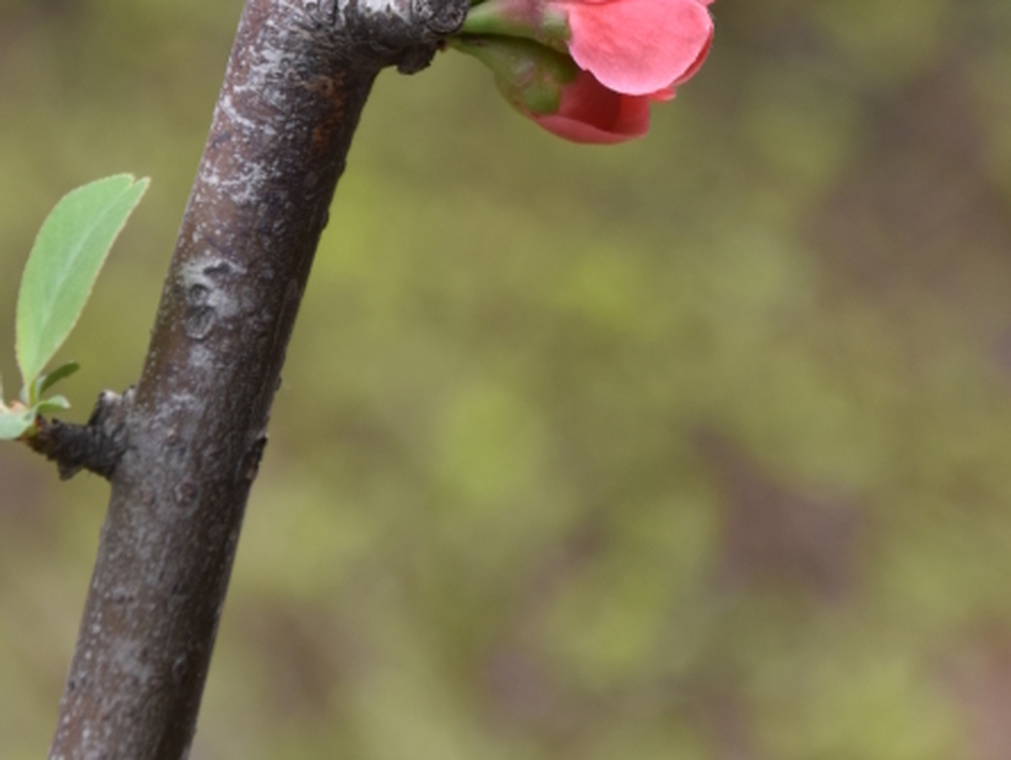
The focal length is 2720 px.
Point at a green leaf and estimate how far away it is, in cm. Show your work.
Location: (71, 264)
Opposite edges: (23, 384), (114, 178)
Span in pixels = √((114 - 23)² + (384 - 178)²) = 225 px
Real span ≈ 2.3 cm
Depth = focal length × real span / span in pixels = 2720 × 2.3 / 225 = 27.8 cm
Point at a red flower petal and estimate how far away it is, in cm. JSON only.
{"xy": [638, 19], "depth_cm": 27.2}
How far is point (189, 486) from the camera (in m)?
0.26
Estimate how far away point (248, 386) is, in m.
0.26
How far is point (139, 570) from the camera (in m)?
0.26
